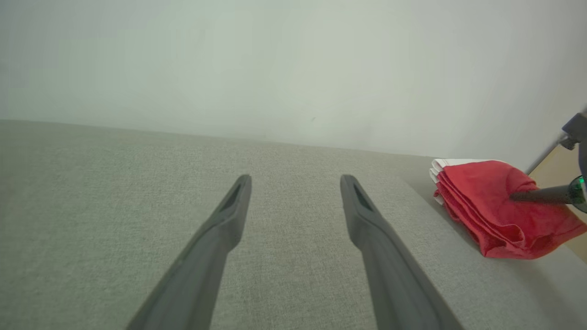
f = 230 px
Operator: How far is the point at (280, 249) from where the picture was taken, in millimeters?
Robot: Its depth is about 196 millimeters.
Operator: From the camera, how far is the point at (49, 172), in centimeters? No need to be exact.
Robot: Maybe 20 centimeters.
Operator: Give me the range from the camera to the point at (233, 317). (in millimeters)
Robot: It's about 144 millimeters away.
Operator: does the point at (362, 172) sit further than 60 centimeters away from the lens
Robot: no
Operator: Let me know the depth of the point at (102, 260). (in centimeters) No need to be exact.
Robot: Around 15 centimeters.
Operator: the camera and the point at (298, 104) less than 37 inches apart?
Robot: yes
